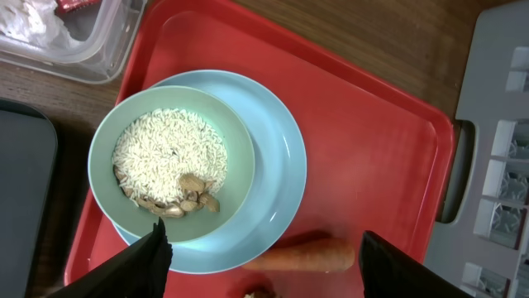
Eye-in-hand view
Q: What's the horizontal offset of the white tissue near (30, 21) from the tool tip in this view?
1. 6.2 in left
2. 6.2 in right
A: 1
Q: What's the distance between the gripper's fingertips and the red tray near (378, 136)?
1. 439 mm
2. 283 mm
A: 2
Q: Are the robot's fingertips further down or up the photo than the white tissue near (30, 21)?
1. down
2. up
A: 1
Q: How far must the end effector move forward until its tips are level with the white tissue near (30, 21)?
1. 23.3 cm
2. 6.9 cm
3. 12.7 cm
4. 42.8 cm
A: 3
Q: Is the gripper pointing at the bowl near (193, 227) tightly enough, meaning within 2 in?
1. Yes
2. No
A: 2
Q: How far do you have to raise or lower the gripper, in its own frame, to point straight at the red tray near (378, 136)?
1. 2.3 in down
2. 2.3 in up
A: 1
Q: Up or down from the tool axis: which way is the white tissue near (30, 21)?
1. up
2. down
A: 1
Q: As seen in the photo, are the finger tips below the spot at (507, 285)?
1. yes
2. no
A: 2
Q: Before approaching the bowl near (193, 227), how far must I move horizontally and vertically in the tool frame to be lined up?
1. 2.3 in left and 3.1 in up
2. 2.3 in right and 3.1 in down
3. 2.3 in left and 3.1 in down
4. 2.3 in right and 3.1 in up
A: 3
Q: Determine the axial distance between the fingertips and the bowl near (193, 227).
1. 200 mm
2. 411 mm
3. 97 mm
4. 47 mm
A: 3
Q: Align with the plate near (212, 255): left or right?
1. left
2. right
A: 1
